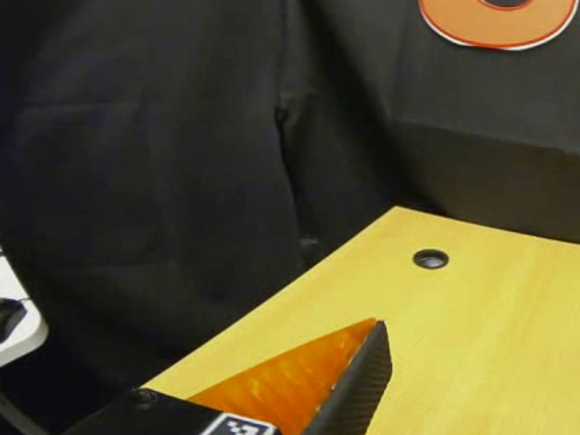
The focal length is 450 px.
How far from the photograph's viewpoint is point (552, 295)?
0.478m

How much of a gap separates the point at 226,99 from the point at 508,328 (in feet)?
2.004

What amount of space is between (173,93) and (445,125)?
0.465m

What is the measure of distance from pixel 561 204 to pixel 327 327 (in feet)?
1.326

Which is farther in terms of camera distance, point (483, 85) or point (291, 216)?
point (291, 216)

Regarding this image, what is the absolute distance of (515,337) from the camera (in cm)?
43.2

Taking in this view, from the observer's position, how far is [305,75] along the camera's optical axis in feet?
2.574

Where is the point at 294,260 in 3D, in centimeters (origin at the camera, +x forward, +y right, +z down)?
(97.0, 0.5, 10.3)

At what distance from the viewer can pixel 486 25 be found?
1.839 ft

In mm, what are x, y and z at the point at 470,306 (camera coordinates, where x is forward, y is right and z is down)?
(495, 206, 126)

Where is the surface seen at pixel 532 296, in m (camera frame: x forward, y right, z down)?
(0.485, 0.286, 0.121)

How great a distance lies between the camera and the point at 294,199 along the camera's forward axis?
3.115 feet

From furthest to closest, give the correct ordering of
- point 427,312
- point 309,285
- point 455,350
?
point 309,285 > point 427,312 > point 455,350

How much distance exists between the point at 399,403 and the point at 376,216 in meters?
0.501

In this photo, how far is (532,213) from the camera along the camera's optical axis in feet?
2.016

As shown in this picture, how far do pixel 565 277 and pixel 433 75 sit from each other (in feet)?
1.326

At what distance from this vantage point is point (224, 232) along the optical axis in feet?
2.841

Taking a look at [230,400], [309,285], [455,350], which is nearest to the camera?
[230,400]

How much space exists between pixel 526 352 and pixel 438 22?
0.563m

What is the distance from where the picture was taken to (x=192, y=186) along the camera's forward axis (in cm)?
80.2

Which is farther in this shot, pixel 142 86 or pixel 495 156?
pixel 142 86

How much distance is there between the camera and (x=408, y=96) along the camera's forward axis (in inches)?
26.85

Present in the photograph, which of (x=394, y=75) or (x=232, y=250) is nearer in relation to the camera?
(x=394, y=75)
